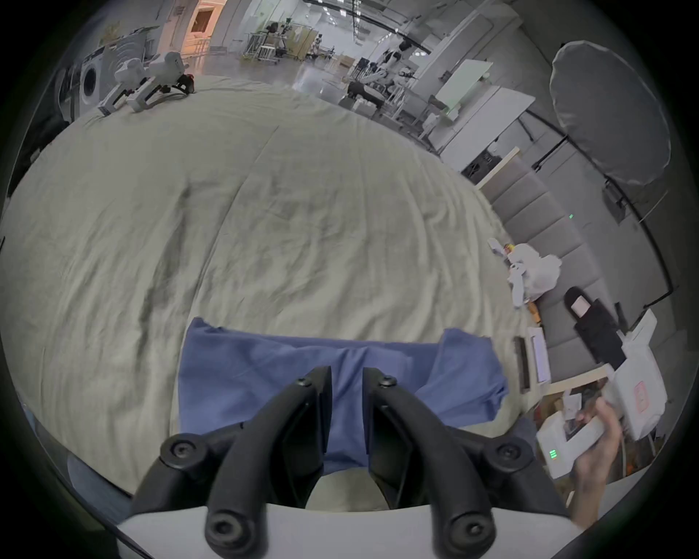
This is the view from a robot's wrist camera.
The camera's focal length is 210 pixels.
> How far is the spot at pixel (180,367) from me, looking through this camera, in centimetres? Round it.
Approx. 13 centimetres.
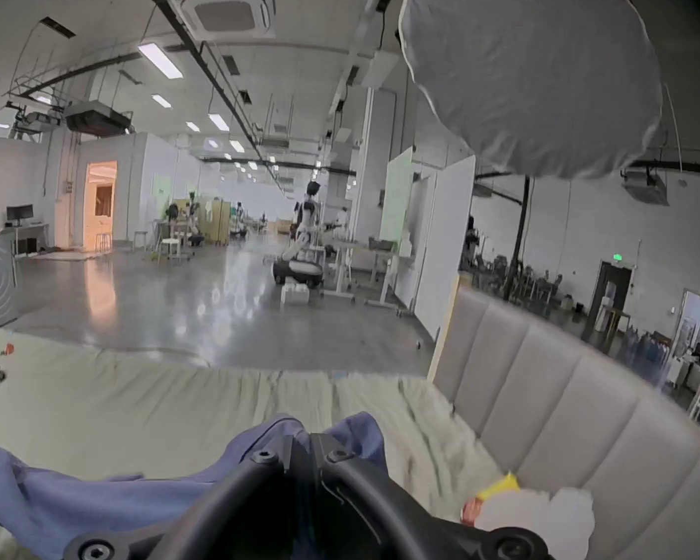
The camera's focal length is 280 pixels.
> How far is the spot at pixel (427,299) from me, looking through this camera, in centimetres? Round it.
Approx. 299 centimetres.
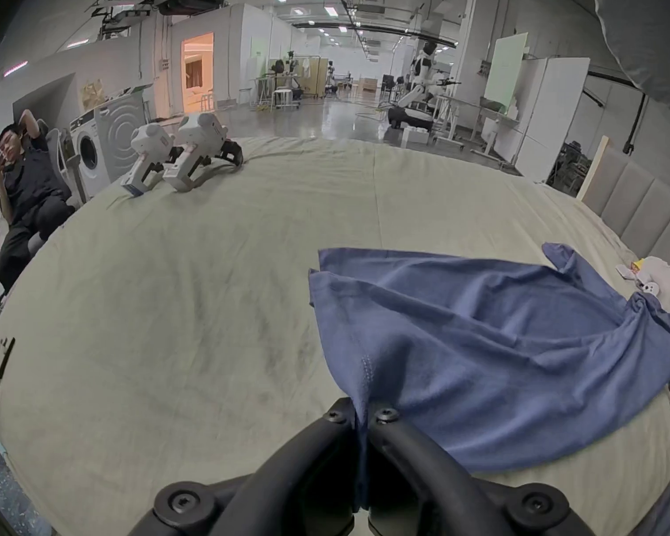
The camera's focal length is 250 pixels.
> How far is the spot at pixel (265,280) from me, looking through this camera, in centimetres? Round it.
Approx. 31 centimetres.
